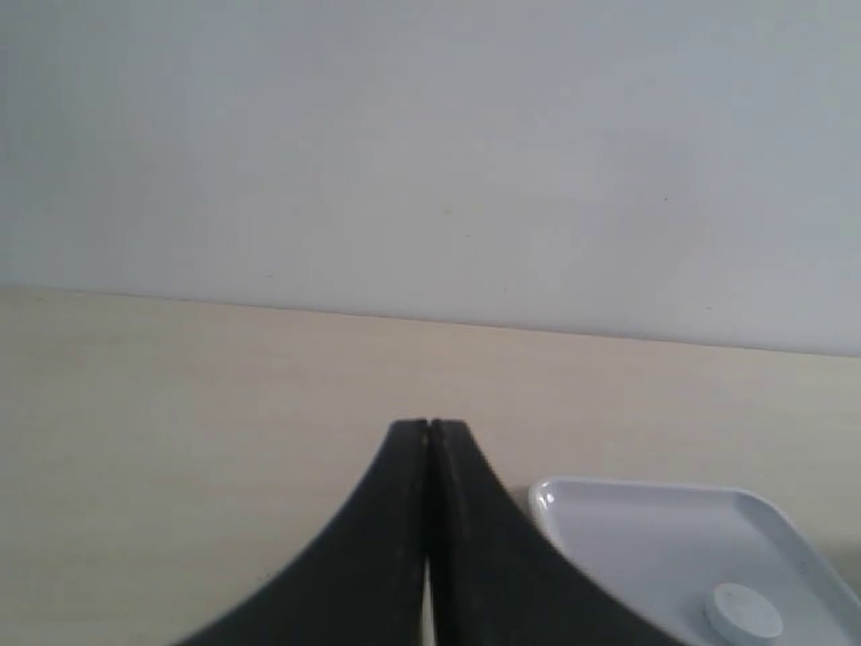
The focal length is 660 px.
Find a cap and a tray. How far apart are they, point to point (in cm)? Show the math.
Cap: at (743, 613), depth ≈ 38.7 cm
Tray: at (632, 489), depth ≈ 48.5 cm
Difference across the image ≈ 5.4 cm
Depth difference = 48.5 - 38.7 = 9.8 cm
Straight-line distance = √(difference across the image² + depth difference²) = √(5.4² + 9.8²) = 11.2 cm
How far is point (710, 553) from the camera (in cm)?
44.8
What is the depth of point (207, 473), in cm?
44.5
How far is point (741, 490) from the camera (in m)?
0.50
